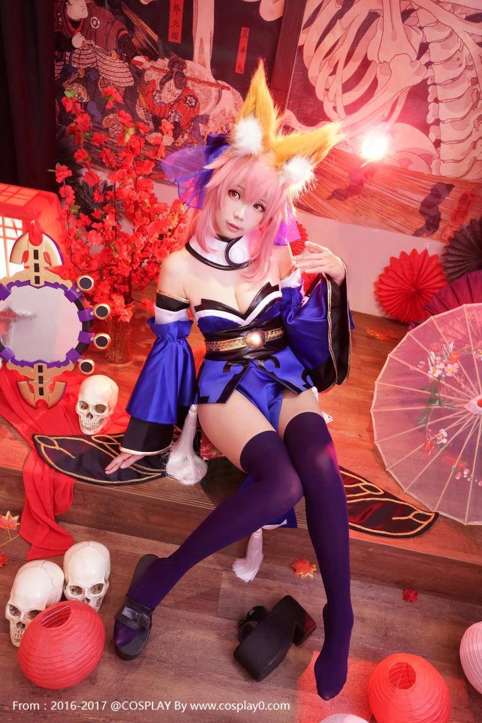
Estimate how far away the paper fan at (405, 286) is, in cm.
282.9
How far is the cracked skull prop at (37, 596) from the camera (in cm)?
118.4
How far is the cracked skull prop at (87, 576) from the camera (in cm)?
125.7
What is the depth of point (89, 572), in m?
1.201
